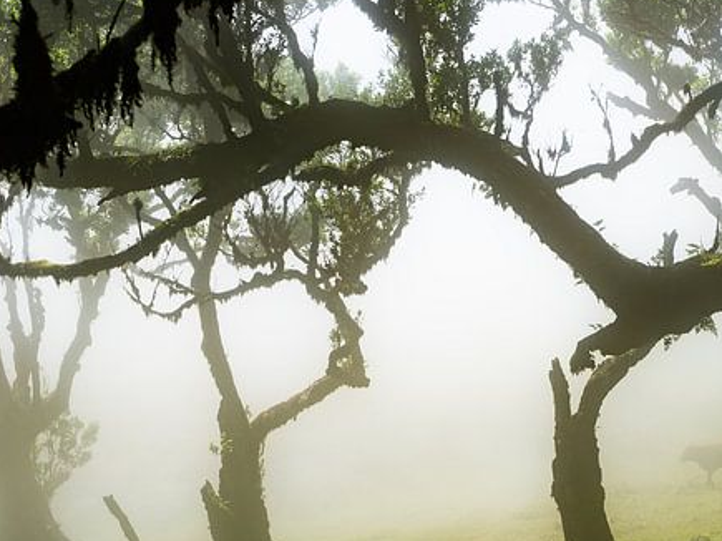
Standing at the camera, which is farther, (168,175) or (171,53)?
(168,175)

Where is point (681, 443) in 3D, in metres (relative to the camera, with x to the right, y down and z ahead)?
(27.25, 14.75, 65.29)

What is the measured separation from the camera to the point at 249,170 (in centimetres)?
1370

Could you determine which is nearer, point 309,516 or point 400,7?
point 400,7

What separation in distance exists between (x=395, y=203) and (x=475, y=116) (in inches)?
183

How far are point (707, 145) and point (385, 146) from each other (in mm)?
21219

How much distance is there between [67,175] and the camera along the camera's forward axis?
13771 mm

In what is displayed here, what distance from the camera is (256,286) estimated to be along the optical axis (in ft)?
68.9

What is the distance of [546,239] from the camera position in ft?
47.1

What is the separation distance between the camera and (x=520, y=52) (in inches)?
803

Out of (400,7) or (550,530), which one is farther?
(550,530)

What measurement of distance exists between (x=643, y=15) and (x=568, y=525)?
20.1 m

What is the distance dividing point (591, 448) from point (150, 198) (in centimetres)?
2529

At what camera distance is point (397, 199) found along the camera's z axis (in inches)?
966

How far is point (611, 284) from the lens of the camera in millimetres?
13443

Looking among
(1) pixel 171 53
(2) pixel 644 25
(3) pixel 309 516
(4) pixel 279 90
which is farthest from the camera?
(3) pixel 309 516

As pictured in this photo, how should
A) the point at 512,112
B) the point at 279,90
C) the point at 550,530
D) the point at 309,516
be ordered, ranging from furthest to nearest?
1. the point at 309,516
2. the point at 550,530
3. the point at 279,90
4. the point at 512,112

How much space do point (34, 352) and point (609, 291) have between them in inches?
1118

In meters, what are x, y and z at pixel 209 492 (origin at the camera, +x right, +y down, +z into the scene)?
(-4.58, 6.77, 24.23)

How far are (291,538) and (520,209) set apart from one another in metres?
38.5

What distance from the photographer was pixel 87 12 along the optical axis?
22.4 m

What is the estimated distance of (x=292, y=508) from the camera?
6508 cm

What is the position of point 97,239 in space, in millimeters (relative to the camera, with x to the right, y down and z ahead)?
(-11442, -1309, 35278)
